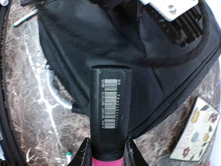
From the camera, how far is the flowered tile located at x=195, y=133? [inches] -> Approximately 11.5 inches.
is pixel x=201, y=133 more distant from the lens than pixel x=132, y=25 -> Yes.
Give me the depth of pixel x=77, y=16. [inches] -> Approximately 6.8 inches.
